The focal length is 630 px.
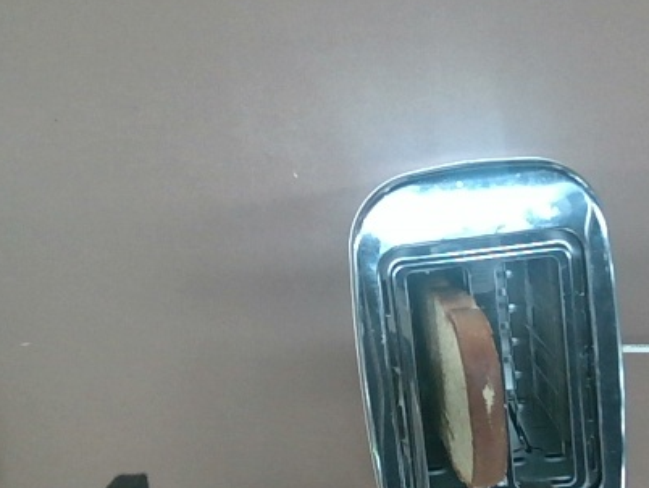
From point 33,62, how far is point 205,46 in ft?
0.505

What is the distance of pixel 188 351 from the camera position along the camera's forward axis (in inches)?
22.66

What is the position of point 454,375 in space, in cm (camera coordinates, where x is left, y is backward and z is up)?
(-7.0, -33.0, -7.1)

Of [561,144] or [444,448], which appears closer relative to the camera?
[444,448]

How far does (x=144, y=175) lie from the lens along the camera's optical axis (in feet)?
1.862

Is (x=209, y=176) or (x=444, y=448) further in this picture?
(x=209, y=176)

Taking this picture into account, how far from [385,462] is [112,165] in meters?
0.359

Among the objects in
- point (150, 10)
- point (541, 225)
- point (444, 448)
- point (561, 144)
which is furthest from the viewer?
point (150, 10)

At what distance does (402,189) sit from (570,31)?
0.265 metres

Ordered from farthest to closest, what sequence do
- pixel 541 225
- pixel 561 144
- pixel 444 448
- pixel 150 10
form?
pixel 150 10, pixel 561 144, pixel 444 448, pixel 541 225

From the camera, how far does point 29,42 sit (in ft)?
1.873

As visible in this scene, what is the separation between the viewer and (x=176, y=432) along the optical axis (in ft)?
1.914

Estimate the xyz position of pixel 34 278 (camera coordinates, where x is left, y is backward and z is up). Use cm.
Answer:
(26.1, -58.8, -3.2)

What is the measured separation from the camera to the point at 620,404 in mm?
357

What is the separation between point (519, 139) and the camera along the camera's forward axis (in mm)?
523

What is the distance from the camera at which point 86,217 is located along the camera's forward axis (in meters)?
0.577

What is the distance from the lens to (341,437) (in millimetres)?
564

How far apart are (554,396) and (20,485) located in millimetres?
503

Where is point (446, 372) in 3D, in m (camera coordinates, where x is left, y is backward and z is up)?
(-0.068, -0.343, -0.072)

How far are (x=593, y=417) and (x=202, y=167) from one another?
37.5 cm

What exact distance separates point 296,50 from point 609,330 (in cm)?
34.5

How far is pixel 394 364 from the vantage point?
36.9 centimetres
